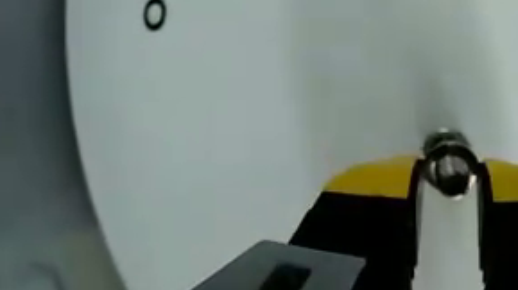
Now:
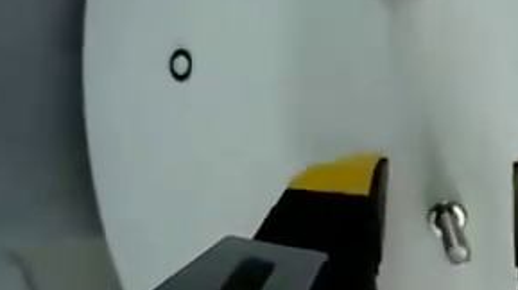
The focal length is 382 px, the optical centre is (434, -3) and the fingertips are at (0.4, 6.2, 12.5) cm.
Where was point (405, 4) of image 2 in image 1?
out of view
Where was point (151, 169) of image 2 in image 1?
[132, 134]
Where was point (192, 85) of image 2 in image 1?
[167, 34]
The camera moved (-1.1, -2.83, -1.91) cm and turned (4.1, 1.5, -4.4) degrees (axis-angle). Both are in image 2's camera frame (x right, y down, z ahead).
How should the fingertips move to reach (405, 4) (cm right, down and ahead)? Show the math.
In image 1: out of view, so can't triangulate
Depth by eye ≈ 20.1 cm
Right of the camera = (x - centre x) · depth / focal length = (405 - 434) · 20.1 / 382 = -1.5 cm
Down from the camera = (y - centre y) · depth / focal length = (4 - (-3)) · 20.1 / 382 = 0.4 cm
From the fingertips = (right, down, depth) - fingertips = (-1.5, 0.4, 20.1) - (0.4, 6.2, 12.5) = (-1.9, -5.8, 7.6) cm
If I closed now, would that point be between the fingertips? no
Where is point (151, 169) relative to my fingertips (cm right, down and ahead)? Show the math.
In image 1: (132, 134)
Lens distortion: too large to triangulate
Depth by eye ≈ 16.3 cm
Right of the camera ≈ -16.8 cm
Down from the camera ≈ 10.2 cm
From the fingertips = (right, down, depth) - fingertips = (-16.8, 10.2, 16.3) - (0.4, 6.2, 12.5) = (-17.2, 4.0, 3.8) cm
If I closed now, would that point be between the fingertips? no
